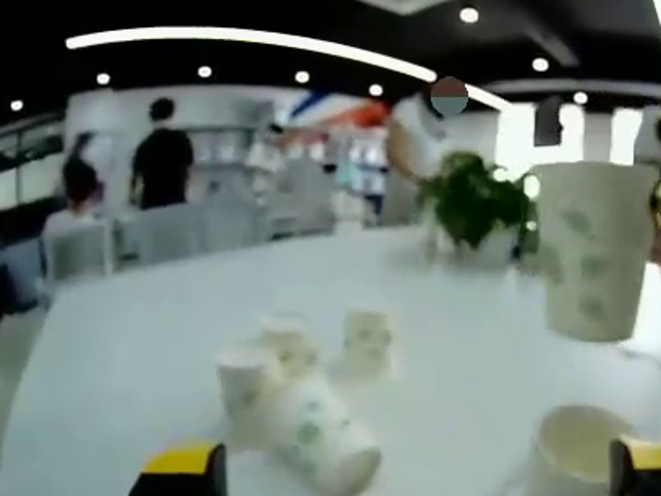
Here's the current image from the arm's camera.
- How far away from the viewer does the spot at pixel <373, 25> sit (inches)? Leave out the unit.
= 139.6
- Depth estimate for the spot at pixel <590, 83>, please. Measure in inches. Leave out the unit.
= 131.8
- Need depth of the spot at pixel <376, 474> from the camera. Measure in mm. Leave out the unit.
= 232
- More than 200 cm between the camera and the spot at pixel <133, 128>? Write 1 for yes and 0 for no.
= 1
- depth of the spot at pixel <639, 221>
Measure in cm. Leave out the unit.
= 10.6
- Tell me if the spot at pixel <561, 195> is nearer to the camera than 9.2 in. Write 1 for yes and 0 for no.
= 1
